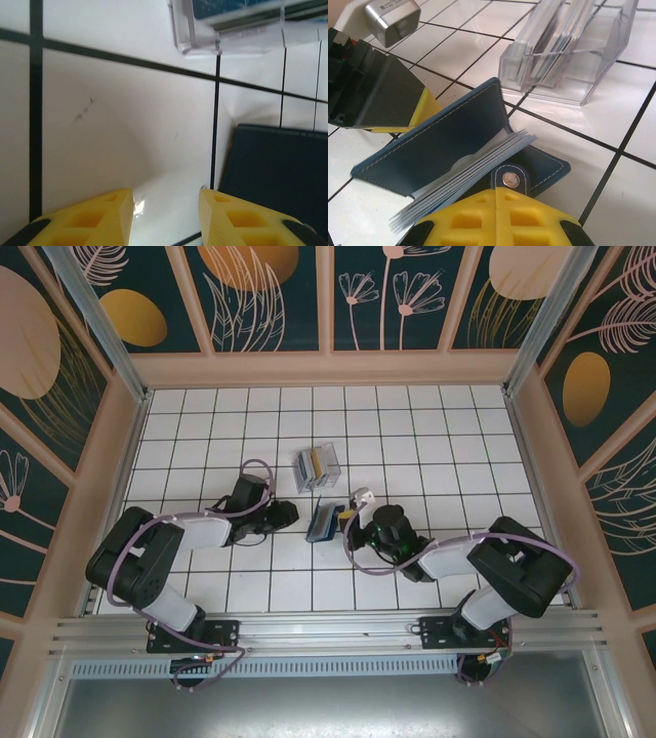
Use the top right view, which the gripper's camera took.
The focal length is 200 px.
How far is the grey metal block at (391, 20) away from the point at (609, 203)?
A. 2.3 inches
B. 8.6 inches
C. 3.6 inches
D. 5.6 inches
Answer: B. 8.6 inches
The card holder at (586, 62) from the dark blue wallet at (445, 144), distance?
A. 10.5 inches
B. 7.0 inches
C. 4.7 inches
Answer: B. 7.0 inches
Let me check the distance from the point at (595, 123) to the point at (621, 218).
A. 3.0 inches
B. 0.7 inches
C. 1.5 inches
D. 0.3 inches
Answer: A. 3.0 inches
